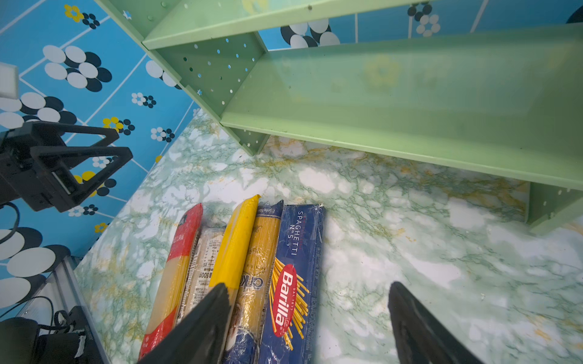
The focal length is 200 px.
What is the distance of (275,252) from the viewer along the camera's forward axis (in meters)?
0.333

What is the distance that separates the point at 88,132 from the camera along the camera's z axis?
0.303m

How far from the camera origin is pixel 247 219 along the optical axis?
36.1cm

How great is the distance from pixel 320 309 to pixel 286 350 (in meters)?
0.068

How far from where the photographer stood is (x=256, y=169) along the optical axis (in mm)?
483

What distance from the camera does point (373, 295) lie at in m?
0.284

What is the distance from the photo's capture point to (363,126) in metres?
0.266

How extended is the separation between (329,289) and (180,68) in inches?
15.94

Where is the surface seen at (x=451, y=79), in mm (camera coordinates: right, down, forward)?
(175, -112, 251)

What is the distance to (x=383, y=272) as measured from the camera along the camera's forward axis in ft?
0.960

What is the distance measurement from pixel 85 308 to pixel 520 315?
2.640ft

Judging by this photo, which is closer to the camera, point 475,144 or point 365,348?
point 475,144

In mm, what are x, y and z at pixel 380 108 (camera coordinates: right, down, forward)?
(95, -85, 271)

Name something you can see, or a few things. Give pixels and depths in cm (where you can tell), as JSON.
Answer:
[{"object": "clear bag", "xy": [205, 252]}, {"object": "blue-ended bag", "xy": [264, 239], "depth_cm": 35.3}, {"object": "Barilla box", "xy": [302, 239], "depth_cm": 32.3}]

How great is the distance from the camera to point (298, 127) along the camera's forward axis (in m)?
0.309

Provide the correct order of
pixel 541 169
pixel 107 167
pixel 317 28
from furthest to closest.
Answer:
pixel 317 28 > pixel 107 167 > pixel 541 169

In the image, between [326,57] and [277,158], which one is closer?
[326,57]

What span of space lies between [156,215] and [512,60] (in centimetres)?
73.9
